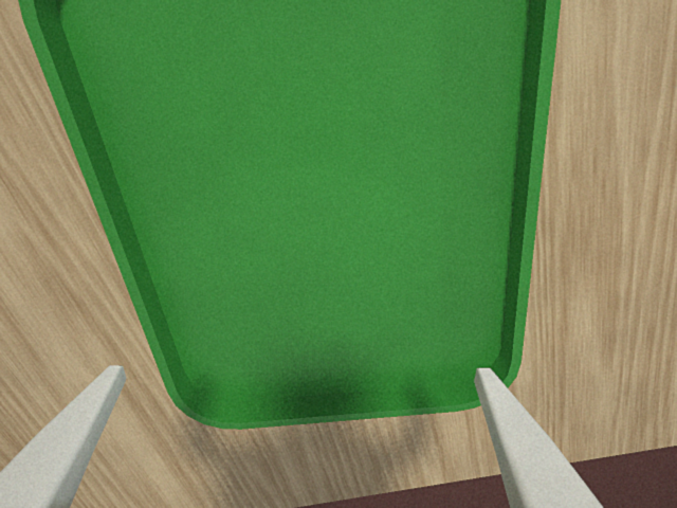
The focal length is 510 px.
How far away from the viewer does point 312,216 sit? Tell me briefly. -> Along the camera's viewing axis, point 312,216 is 24.5 centimetres out.
What's the depth to the tray @ 312,192? Answer in a sentence. -> The camera sees the tray @ 312,192 at a depth of 23.8 centimetres.
How much distance separates the camera from point 597,149? Answer in a sentence. -> The distance from the camera to point 597,149 comes out to 23.3 centimetres.
Report the point-to-point distance between the tray @ 312,192 and point 673,219. Tell me briefly. -> Between the tray @ 312,192 and point 673,219, the distance is 17.7 centimetres.
Checking: how far is point 607,4 from point 368,230? Tell me briefly. -> Going straight from point 607,4 to point 368,230 covers 13.4 centimetres.
